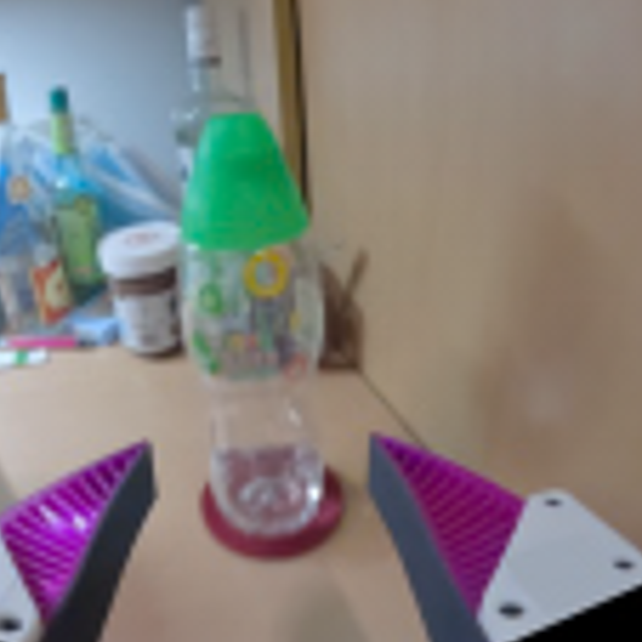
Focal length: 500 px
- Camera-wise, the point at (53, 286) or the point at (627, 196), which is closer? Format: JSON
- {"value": "point at (627, 196)"}
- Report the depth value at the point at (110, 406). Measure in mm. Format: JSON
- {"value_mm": 386}
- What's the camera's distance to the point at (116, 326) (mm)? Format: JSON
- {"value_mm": 468}
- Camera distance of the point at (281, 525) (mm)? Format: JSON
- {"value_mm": 273}
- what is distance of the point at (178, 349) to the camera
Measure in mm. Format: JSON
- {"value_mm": 457}
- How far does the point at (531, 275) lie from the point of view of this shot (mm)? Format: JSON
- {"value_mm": 224}
